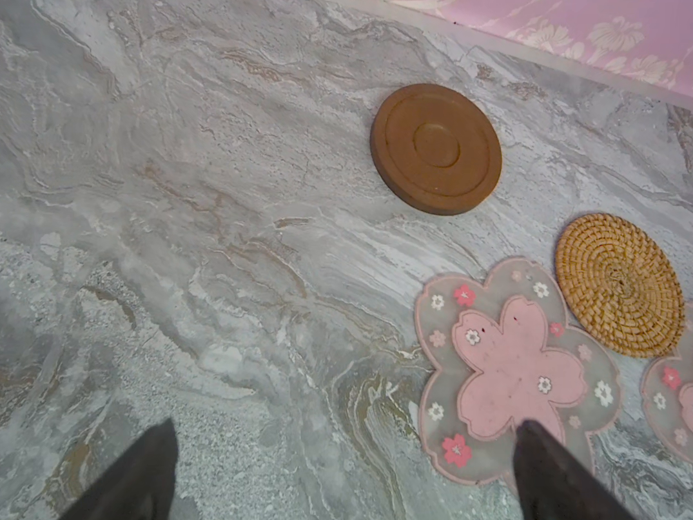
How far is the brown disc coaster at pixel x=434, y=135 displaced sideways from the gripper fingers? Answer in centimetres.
right by 7.3 centimetres
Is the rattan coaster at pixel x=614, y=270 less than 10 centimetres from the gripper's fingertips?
no
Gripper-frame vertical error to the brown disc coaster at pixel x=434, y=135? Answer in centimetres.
down by 3.0 centimetres
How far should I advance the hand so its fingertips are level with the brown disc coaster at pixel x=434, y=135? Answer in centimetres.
about 27.7 centimetres
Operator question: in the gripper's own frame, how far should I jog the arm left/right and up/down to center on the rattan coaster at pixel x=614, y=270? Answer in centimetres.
right by 21.4 centimetres, then down by 11.6 centimetres
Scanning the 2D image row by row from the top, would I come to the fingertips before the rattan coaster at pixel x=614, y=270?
no
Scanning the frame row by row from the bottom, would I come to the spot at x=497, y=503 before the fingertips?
yes
